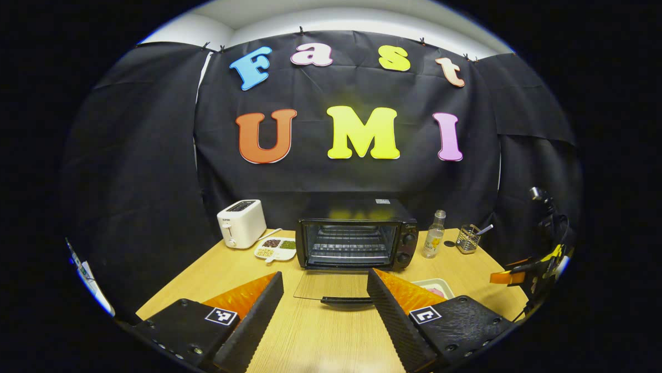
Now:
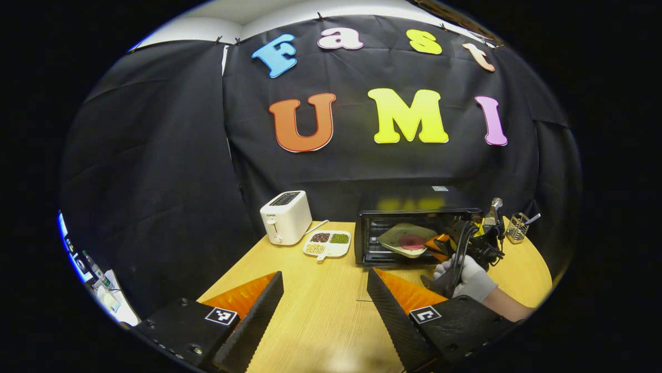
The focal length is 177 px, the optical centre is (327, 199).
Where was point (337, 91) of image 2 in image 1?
[299, 107]
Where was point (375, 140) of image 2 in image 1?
[329, 155]
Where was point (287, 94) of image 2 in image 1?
[254, 107]
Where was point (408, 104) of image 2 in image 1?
[363, 122]
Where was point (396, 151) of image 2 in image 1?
[348, 166]
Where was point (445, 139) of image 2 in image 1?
[396, 155]
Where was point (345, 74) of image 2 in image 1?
[310, 91]
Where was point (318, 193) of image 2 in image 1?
[273, 203]
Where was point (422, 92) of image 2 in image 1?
[379, 110]
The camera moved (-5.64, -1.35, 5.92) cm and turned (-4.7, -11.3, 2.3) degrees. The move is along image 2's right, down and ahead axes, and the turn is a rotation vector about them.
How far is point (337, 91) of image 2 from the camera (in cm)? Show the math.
In image 1: (299, 107)
Lens distortion: too large to triangulate
Depth by eye ~ 64.1 cm
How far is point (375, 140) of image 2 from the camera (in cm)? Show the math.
In image 1: (329, 155)
Lens distortion: too large to triangulate
Depth by eye ~ 68.6 cm
